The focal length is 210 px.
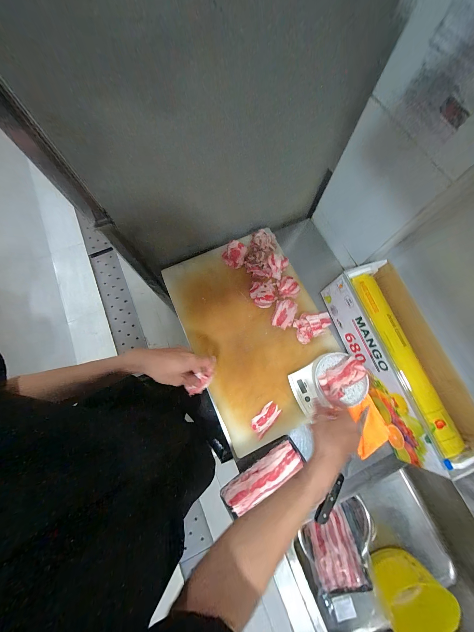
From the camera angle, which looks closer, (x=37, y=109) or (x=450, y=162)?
(x=37, y=109)

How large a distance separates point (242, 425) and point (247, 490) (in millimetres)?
145

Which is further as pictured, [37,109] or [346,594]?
[346,594]

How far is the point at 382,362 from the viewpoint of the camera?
52.8cm

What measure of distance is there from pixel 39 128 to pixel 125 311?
4.295ft

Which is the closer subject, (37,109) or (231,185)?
(37,109)

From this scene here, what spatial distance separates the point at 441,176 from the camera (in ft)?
1.415

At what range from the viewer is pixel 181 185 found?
1.781 ft

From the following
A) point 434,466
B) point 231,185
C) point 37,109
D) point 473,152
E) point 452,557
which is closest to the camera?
point 37,109

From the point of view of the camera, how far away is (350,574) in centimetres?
64.4

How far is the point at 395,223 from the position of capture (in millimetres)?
555

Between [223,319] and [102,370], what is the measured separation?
363mm

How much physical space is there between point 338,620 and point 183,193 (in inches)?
48.02

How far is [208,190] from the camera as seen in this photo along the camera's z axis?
59.9cm

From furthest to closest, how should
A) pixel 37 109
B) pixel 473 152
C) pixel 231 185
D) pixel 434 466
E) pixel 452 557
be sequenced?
1. pixel 452 557
2. pixel 231 185
3. pixel 434 466
4. pixel 473 152
5. pixel 37 109

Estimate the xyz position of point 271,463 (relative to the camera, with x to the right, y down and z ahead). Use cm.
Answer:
(8.8, 37.5, 54.5)

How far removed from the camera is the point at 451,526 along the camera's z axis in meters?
0.763

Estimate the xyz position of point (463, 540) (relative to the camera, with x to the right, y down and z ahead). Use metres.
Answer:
(0.778, 0.772, 0.738)

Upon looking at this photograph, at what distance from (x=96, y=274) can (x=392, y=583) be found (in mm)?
2083

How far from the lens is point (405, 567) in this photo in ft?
2.255

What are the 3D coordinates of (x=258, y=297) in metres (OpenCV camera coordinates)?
(0.065, -0.056, 0.646)

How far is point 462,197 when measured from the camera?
452 millimetres

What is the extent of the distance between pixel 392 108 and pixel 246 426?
789mm
